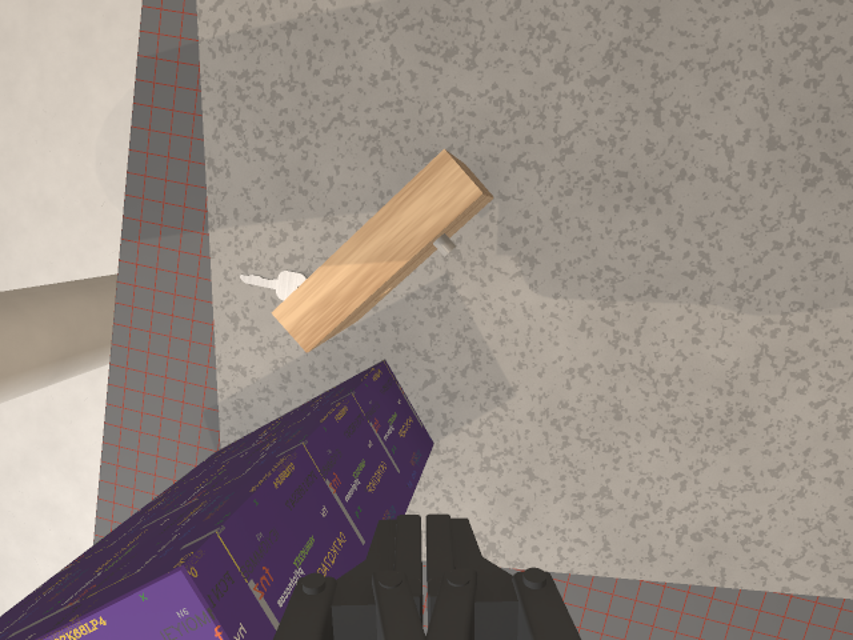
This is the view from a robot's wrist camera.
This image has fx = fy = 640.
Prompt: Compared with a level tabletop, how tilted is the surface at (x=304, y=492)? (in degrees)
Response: roughly 90 degrees

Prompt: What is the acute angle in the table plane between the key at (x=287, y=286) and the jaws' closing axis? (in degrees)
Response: roughly 11 degrees

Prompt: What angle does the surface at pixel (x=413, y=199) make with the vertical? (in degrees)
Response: roughly 90 degrees

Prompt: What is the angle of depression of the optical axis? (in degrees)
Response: roughly 77 degrees

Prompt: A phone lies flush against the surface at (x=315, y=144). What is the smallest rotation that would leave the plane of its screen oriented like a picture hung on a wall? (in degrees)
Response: roughly 90 degrees

